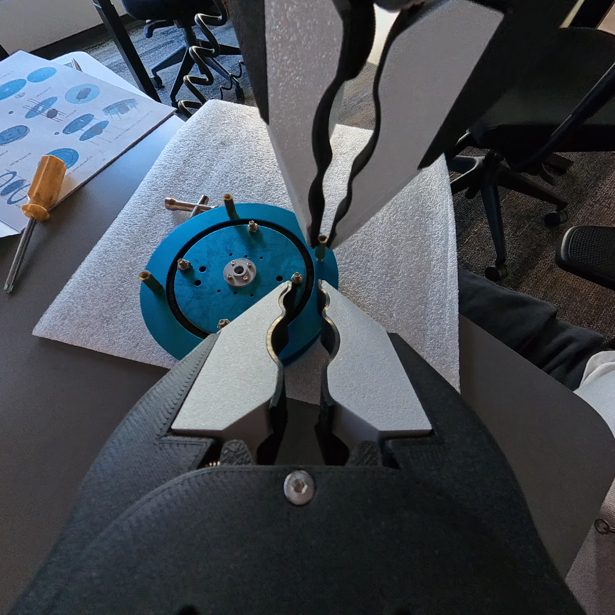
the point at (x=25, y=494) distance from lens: 141 millimeters
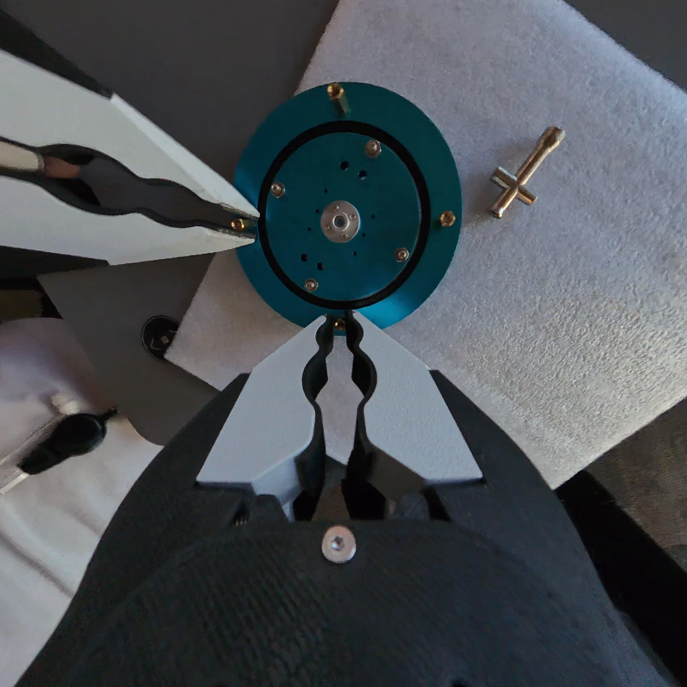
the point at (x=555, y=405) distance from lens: 193 millimeters
